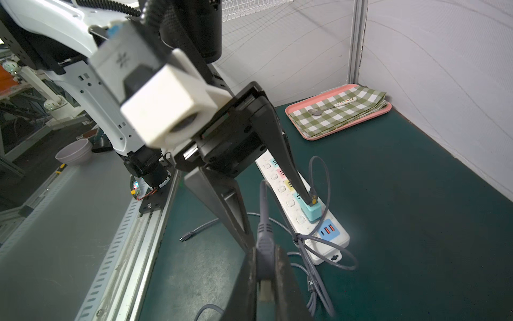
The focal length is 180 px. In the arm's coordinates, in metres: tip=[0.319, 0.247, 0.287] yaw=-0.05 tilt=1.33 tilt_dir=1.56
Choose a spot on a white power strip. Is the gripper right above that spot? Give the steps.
White power strip: pixel (332, 232)
Where the gripper would land: (264, 259)
Gap right in the picture: about 0.094 m
Gap up in the picture: about 0.134 m
Picture right, in the arm's axes = (cos(yaw), sin(yaw)) = (cos(-0.05), sin(-0.05)) = (0.999, -0.050)
Picture up, in the arm's axes = (-sin(yaw), cos(yaw)) = (0.050, 0.999)
Move = gap right * picture right + gap up * picture up = 0.094 * (0.999, -0.050) + 0.134 * (0.050, 0.999) = (0.101, 0.129) m
Goal = tip + move = (0.319, 0.247) + (0.101, 0.129) = (0.420, 0.376) m
Length of the move = sqrt(0.101^2 + 0.129^2) = 0.164 m
Lined up (within 0.02 m)? 0.164 >= 0.02, so no
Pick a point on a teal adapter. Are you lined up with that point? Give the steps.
Teal adapter: pixel (312, 211)
Where the gripper would land: (264, 259)
Gap right in the picture: about 0.061 m
Gap up in the picture: about 0.154 m
Picture right, in the arm's axes = (cos(yaw), sin(yaw)) = (cos(-0.05), sin(-0.05)) = (0.999, -0.050)
Picture up, in the arm's axes = (-sin(yaw), cos(yaw)) = (0.050, 0.999)
Move = gap right * picture right + gap up * picture up = 0.061 * (0.999, -0.050) + 0.154 * (0.050, 0.999) = (0.069, 0.151) m
Goal = tip + move = (0.319, 0.247) + (0.069, 0.151) = (0.388, 0.398) m
Length of the move = sqrt(0.069^2 + 0.151^2) = 0.166 m
Lined up (within 0.02 m)? 0.166 >= 0.02, so no
